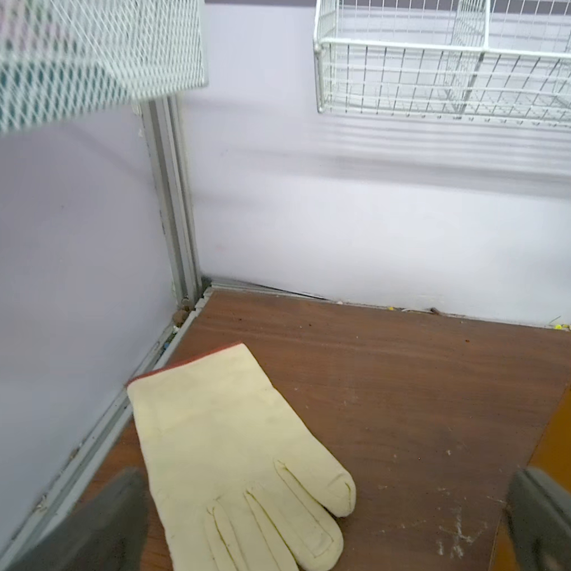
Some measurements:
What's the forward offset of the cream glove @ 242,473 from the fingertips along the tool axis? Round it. About 15 centimetres.
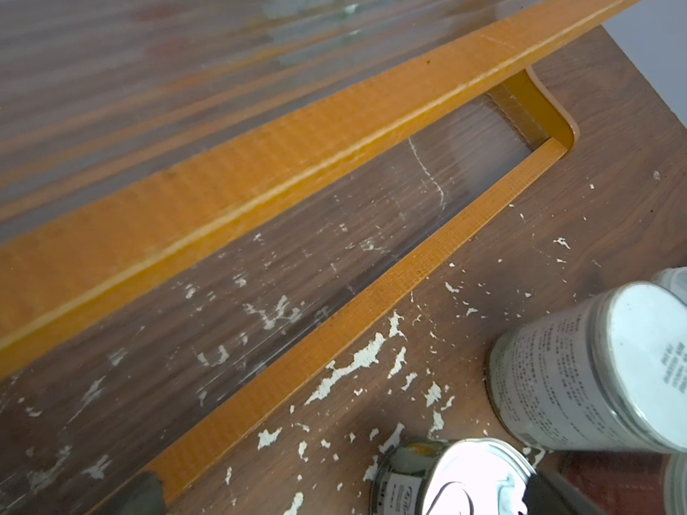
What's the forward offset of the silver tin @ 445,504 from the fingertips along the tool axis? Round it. About 5 centimetres.
